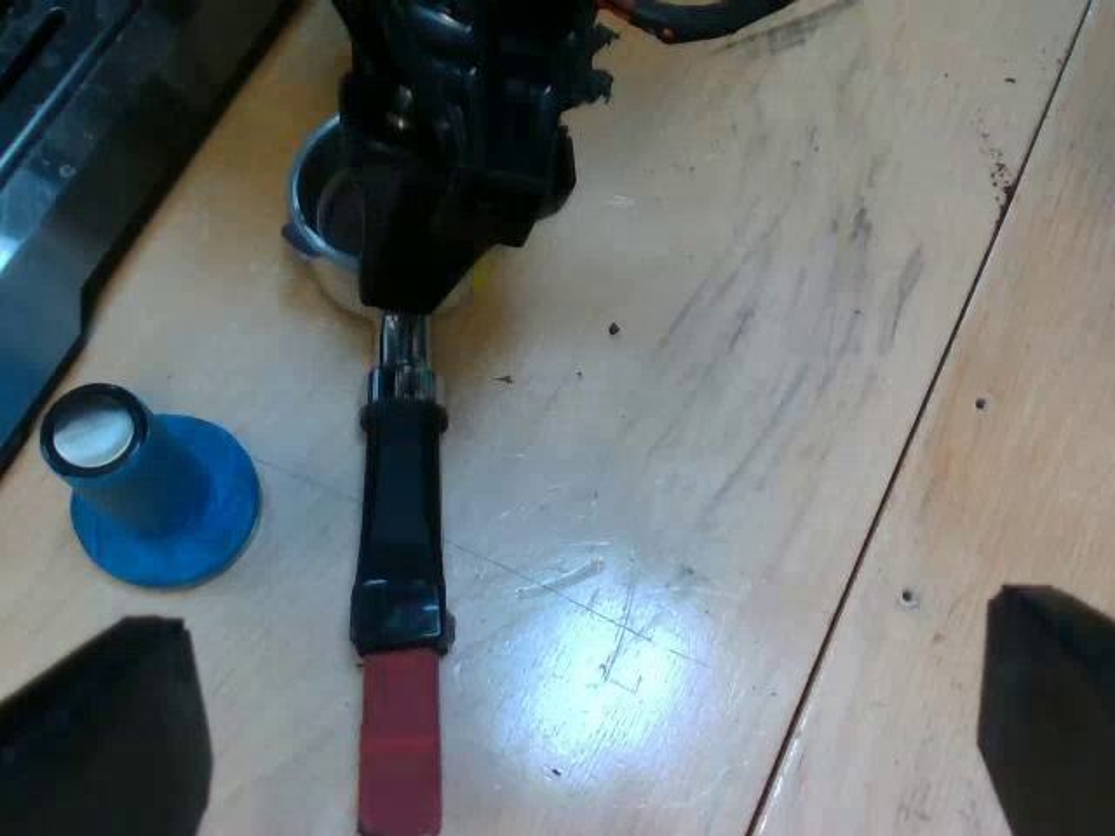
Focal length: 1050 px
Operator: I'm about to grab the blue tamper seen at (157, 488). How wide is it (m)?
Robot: Roughly 0.049 m.
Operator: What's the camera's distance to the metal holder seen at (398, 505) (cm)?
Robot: Roughly 29.3 cm.
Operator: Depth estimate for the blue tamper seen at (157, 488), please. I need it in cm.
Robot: Roughly 26.5 cm.
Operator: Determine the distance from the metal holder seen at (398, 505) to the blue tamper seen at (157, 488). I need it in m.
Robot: Roughly 0.062 m.
